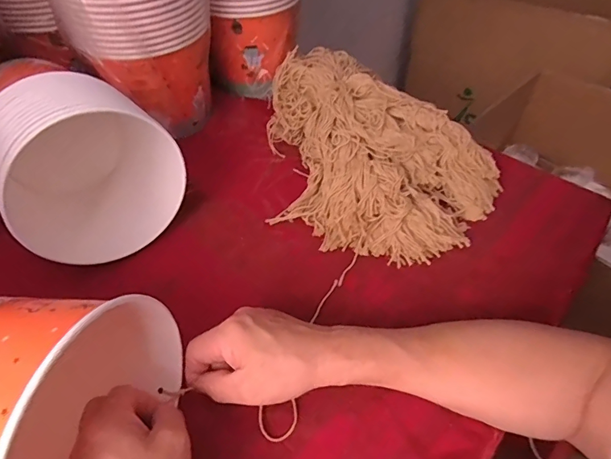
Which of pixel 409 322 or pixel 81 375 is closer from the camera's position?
pixel 81 375

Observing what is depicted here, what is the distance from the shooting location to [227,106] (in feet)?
2.177

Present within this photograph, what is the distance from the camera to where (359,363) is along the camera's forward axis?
30.7cm

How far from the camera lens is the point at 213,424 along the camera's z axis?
1.089 ft

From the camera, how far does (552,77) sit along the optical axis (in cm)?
99.4

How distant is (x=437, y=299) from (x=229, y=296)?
21.6cm

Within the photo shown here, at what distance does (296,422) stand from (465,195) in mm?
322

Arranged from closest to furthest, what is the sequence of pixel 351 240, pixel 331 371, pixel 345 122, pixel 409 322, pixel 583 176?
1. pixel 331 371
2. pixel 409 322
3. pixel 351 240
4. pixel 345 122
5. pixel 583 176

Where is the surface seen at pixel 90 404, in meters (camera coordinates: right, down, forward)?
(-0.161, 0.131, 0.310)

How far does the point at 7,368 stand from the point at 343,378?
213 mm

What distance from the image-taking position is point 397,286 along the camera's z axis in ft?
1.407

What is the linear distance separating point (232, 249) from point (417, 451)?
10.51 inches

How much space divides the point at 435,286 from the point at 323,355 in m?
0.179

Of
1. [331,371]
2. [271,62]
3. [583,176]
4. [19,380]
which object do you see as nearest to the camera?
[19,380]

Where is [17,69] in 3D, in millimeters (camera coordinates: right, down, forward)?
(-320, -177, 460)

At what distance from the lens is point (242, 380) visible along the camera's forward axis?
12.11 inches

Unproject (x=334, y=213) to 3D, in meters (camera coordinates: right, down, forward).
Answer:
(0.033, -0.018, 0.469)

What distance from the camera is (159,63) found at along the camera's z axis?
503mm

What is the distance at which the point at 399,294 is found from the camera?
0.425 metres

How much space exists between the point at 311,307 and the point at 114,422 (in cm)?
20.4

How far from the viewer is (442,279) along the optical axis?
0.437m

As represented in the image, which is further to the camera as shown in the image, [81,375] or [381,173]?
[381,173]
